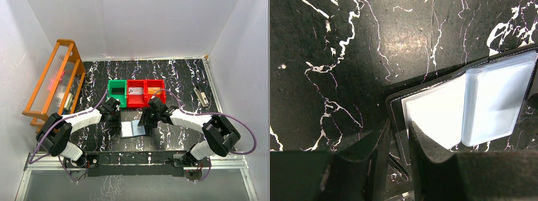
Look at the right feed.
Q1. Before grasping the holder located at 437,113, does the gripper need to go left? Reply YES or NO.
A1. NO

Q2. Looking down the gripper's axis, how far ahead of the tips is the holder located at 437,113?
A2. 9 mm along the approach axis.

